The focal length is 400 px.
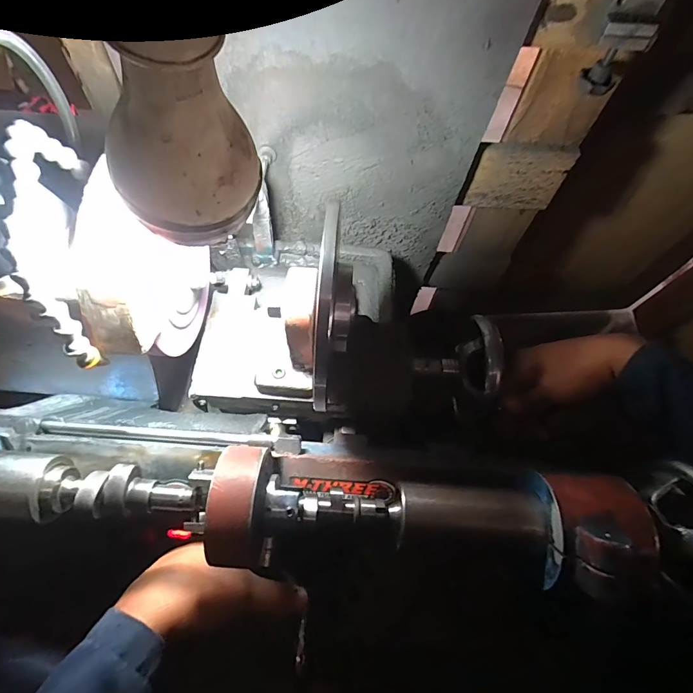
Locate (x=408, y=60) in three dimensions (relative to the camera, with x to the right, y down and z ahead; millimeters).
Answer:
(67, -309, 439)

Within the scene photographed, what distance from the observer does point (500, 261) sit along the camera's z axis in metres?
0.791

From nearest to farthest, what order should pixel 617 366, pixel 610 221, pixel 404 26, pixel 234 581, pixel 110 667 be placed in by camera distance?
pixel 110 667, pixel 234 581, pixel 617 366, pixel 404 26, pixel 610 221

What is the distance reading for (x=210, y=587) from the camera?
0.314m

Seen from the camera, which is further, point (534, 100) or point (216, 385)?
point (534, 100)

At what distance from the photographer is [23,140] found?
252mm

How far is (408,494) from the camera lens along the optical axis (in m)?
0.285

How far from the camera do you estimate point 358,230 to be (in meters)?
0.669

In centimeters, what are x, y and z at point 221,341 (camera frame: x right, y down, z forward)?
(-14.5, -0.5, 46.1)

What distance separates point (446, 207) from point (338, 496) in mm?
478

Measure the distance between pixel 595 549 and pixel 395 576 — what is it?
1.749 feet

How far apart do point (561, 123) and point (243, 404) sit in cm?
53.0

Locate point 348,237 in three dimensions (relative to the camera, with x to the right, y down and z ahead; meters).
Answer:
(0.002, -0.184, 0.681)

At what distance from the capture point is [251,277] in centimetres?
50.7

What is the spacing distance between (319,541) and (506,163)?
2.300 ft

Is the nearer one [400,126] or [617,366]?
[617,366]

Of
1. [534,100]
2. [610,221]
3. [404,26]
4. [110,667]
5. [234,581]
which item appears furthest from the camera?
[610,221]

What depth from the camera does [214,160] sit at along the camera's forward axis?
187 millimetres

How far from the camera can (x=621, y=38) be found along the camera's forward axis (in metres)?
0.391

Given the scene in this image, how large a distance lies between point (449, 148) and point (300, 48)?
21.6 cm

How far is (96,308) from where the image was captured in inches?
10.73

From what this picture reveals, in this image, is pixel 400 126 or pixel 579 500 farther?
pixel 400 126

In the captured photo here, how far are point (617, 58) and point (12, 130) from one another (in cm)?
53.4
